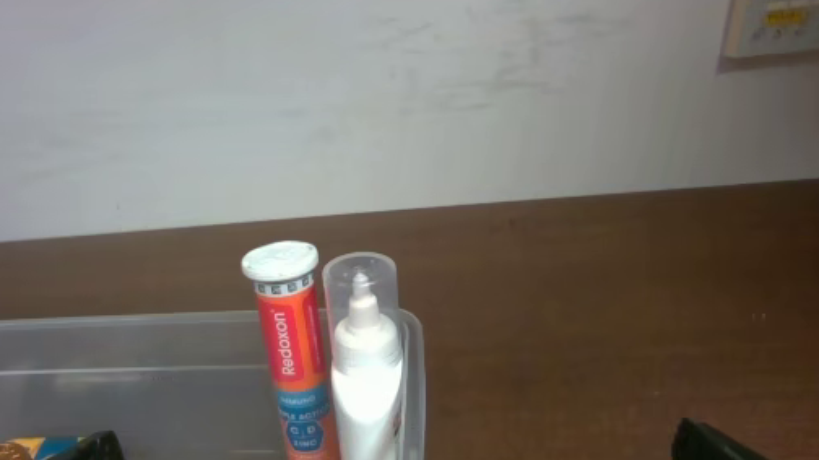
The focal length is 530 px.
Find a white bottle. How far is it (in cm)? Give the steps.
Location: (369, 351)
Endpoints: (335, 404), (402, 404)
Apparent span = 402 - 335 = 67 px
Physical span ≈ 2.7 cm
Distance from the camera = focal length * physical span / apparent span = 530 * 2.7 / 67 = 21.4 cm
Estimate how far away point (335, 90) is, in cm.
56.0
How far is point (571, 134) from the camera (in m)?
0.570
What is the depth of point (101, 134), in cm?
59.8
